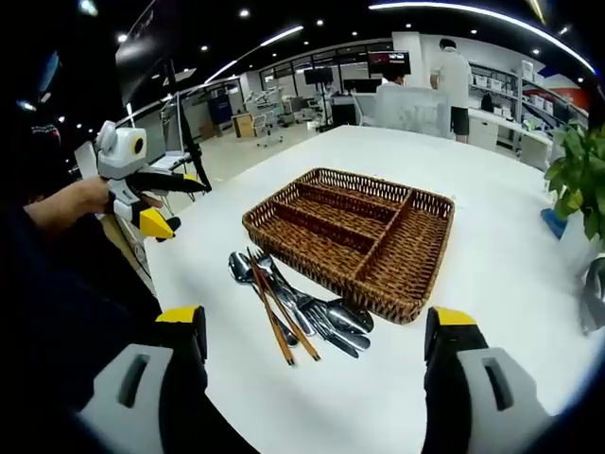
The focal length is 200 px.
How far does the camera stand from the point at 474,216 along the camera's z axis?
1.188 feet

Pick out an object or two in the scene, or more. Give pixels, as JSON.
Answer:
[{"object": "basket", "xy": [254, 219]}]

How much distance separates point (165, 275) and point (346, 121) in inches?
171.24

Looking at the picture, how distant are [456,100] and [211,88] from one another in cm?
657.7

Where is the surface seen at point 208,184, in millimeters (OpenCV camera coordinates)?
(-507, -172, 859)

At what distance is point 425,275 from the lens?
26.6 cm

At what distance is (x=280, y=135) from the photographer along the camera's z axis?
4.142m

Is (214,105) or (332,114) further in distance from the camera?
(214,105)

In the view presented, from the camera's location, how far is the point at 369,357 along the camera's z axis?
19.7 centimetres

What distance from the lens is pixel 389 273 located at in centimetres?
28.4

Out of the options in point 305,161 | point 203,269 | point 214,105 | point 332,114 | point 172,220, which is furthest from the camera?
point 214,105

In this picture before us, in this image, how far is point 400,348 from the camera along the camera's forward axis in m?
0.197

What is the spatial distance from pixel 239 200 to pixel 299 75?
596.5 cm

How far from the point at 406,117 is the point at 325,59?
489.0cm

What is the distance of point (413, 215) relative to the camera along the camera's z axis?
1.226 ft

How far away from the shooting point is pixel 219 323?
259mm

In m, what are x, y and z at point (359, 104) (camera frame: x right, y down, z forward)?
(0.529, -1.335, 1.982)

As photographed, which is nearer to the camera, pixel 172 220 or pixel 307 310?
pixel 307 310
